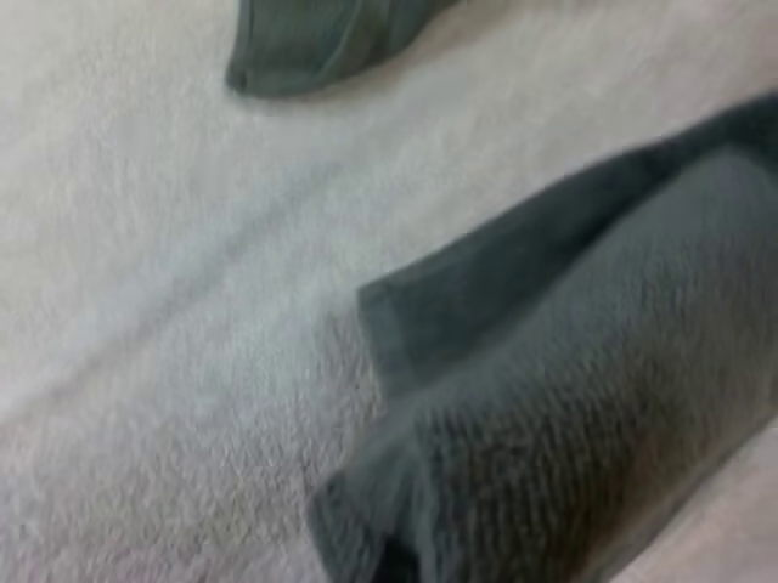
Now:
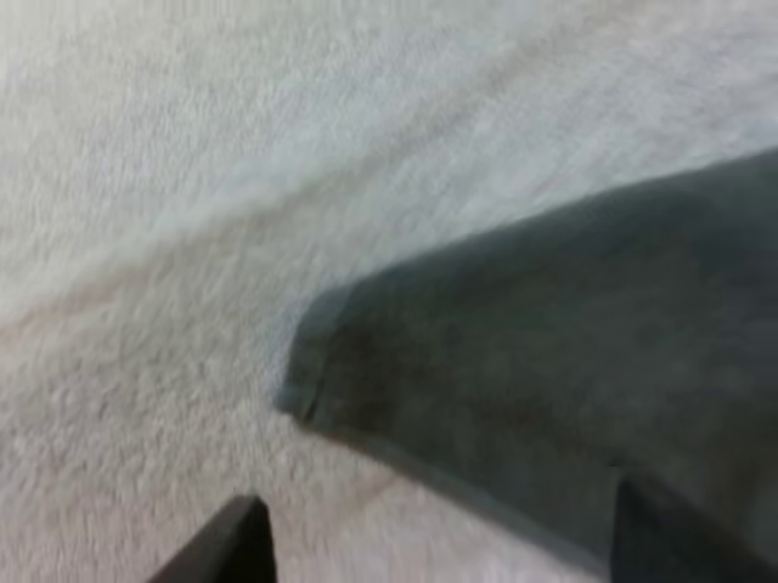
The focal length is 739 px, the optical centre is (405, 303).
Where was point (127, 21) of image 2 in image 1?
out of view
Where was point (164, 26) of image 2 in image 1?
out of view
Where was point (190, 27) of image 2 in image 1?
out of view
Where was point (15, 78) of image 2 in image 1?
out of view
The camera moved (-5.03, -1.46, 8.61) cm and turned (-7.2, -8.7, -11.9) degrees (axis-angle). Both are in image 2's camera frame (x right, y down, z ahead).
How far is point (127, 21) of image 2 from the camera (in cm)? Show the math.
Same point in image 1: out of view, so can't triangulate
Depth ≈ 27.0 cm
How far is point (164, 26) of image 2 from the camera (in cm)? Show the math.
Same point in image 1: out of view, so can't triangulate
Depth ≈ 26.9 cm
